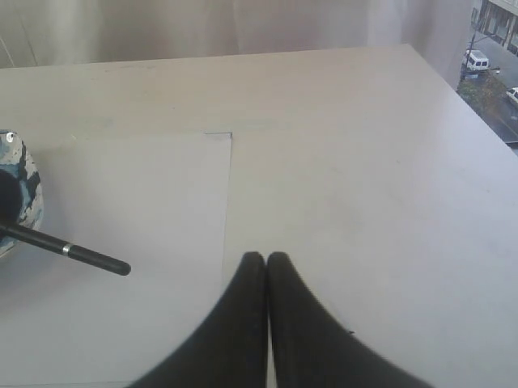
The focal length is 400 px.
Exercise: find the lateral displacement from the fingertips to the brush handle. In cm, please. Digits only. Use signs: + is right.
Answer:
-17.9
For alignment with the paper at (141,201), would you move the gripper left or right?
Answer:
left
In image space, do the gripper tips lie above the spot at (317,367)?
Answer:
yes
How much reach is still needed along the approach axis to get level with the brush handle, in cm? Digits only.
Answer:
17.3
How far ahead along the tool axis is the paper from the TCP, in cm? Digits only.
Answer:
26.2
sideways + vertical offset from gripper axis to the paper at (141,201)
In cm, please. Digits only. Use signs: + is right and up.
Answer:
[-11.4, -8.7]
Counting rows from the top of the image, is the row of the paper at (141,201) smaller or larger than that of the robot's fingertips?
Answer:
smaller
